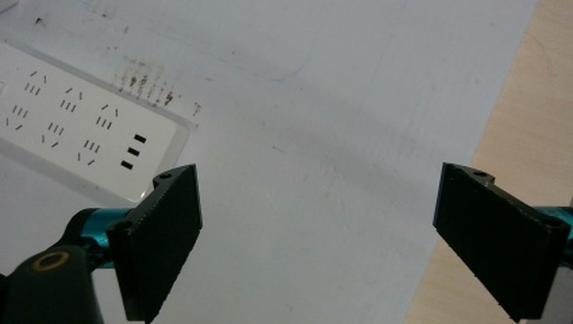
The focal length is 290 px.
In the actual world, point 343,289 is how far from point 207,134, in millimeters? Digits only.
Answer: 207
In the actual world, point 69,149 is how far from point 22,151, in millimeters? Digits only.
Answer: 81
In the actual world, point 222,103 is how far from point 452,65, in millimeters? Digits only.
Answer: 242
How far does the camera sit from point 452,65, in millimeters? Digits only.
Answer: 302
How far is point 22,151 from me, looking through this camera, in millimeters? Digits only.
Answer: 314
